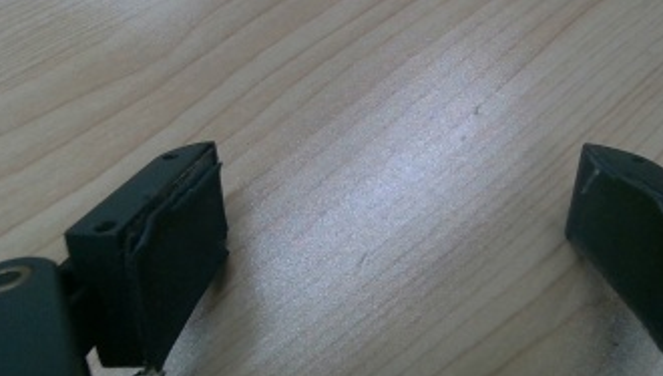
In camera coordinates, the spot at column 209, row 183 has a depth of 86 mm.
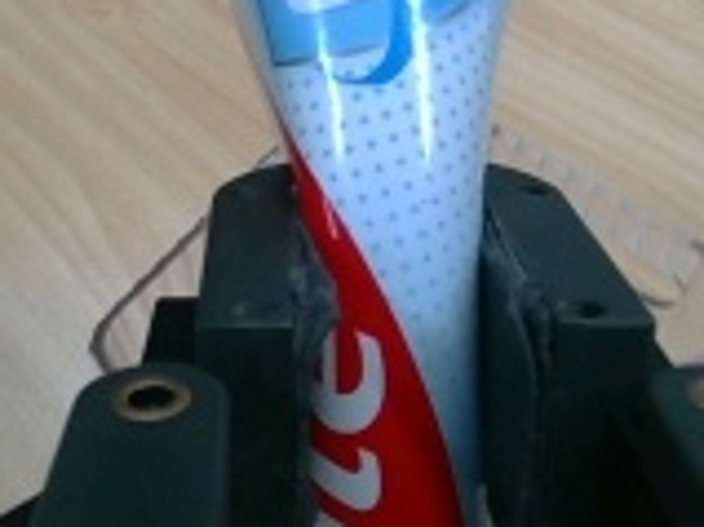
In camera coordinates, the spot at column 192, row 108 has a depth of 363 mm.
